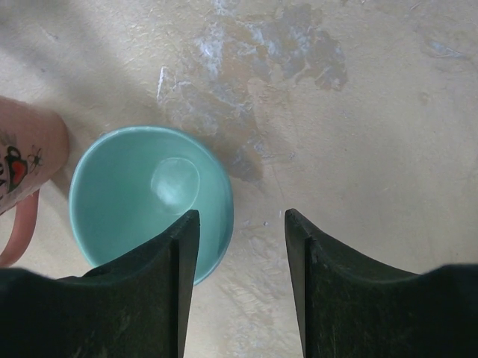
If a spotlight crossed the photo starting at the left edge, would it light the salmon mug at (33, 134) after or before lighting the centre?
=> Before.
Starting at the cup in the picture, which horizontal direction leads toward the handle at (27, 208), left or right?
=> Left.
If the cup and the salmon mug swapped places, on which side of the salmon mug would the cup then be in the image, left or right?
=> Left.
If you covered the half of the photo that doesn't show the handle, which half would stay visible, left or right?
=> Left.
Going from the bottom of the image toward the top, which do you get to later: the salmon mug or the handle?
=> The salmon mug.
